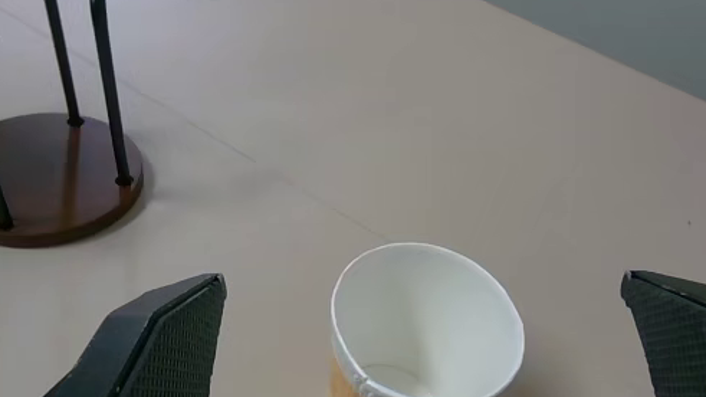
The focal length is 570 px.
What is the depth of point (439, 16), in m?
0.600
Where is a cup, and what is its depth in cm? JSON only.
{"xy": [426, 325], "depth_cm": 26.5}
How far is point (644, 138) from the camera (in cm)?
51.1
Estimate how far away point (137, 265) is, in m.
0.312
